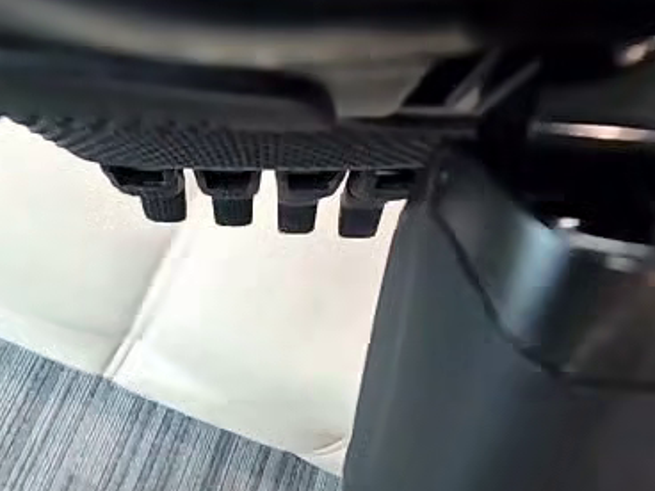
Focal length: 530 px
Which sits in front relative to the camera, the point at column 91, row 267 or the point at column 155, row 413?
the point at column 91, row 267
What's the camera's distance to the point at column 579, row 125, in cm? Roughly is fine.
around 5 cm
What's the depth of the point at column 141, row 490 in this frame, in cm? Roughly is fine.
around 53 cm
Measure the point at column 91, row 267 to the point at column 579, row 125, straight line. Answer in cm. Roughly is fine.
around 25 cm
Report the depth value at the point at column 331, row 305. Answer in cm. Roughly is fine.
around 27 cm
